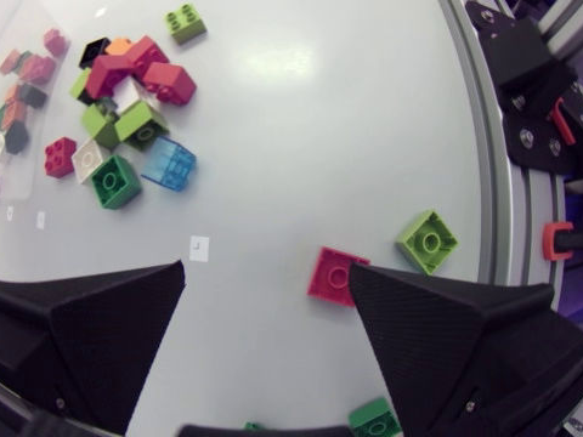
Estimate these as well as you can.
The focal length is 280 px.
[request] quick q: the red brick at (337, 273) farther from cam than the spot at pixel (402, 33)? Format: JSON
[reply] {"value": false}
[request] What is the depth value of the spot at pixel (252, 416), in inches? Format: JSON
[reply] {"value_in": 7.2}
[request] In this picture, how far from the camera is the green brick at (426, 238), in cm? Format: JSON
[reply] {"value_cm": 17.2}
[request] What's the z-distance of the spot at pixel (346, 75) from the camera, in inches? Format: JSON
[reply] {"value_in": 7.7}
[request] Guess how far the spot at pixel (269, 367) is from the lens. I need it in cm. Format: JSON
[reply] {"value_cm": 18.5}
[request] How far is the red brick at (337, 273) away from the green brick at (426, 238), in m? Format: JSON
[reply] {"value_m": 0.067}
